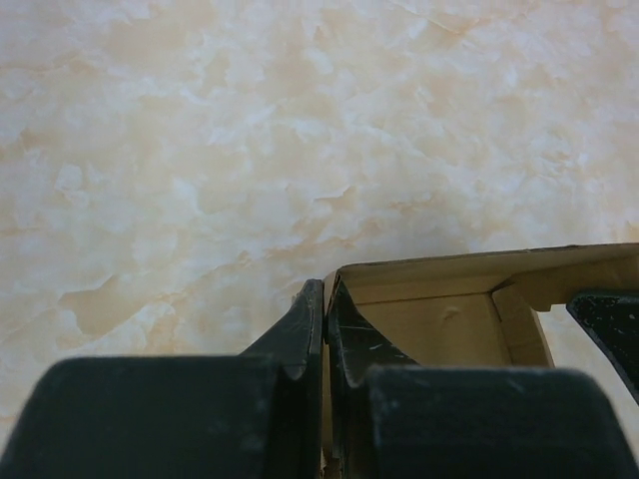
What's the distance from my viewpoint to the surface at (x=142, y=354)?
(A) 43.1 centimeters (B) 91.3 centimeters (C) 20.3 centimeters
(C) 20.3 centimeters
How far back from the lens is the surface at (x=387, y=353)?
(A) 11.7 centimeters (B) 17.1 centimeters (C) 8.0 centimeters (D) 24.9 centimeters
(C) 8.0 centimeters
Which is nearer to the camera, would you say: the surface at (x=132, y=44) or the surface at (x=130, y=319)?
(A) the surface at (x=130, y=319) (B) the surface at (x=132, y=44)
(A) the surface at (x=130, y=319)
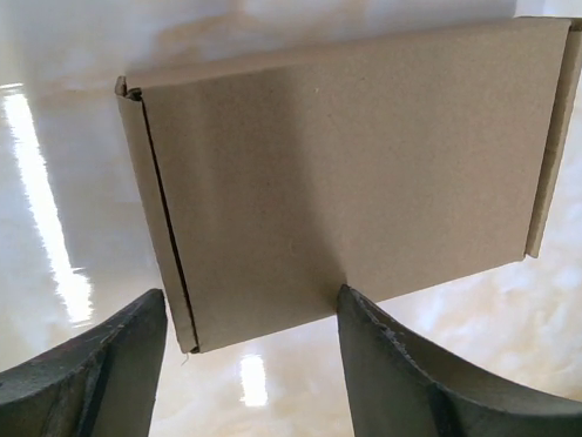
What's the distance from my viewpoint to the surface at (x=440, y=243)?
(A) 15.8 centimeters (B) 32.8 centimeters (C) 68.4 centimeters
(A) 15.8 centimeters
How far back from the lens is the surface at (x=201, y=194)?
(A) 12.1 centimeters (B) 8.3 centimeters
(A) 12.1 centimeters
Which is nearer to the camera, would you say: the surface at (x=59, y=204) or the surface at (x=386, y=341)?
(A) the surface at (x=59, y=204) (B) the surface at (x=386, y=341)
(B) the surface at (x=386, y=341)
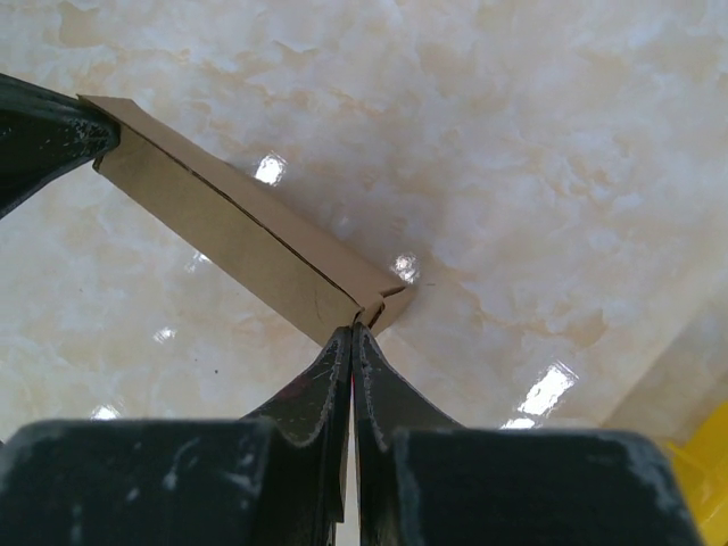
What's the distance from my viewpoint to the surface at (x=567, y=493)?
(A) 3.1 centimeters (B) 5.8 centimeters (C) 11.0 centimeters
(A) 3.1 centimeters
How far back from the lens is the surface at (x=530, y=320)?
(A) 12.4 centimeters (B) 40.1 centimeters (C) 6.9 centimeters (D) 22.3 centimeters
(D) 22.3 centimeters
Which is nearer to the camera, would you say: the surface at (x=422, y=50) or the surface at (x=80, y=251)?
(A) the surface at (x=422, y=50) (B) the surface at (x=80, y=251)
(A) the surface at (x=422, y=50)
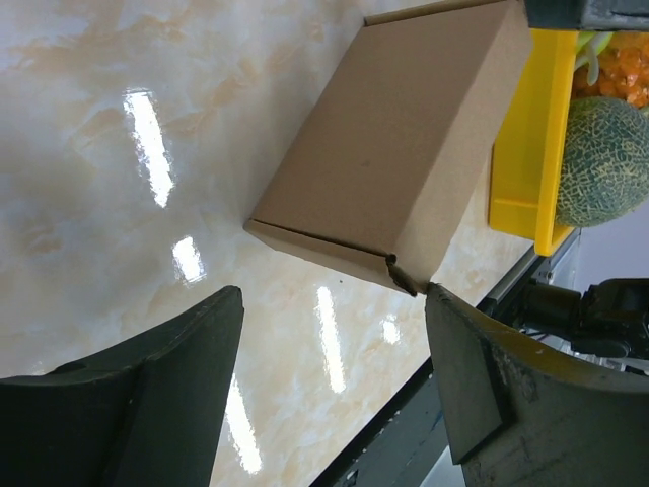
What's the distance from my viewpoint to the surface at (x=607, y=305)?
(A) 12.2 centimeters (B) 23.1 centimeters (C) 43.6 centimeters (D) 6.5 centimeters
(C) 43.6 centimeters
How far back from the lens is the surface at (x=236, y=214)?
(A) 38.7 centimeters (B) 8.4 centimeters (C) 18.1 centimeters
(C) 18.1 centimeters
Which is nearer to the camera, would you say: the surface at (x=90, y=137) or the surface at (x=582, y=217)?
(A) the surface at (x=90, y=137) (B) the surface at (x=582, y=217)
(A) the surface at (x=90, y=137)
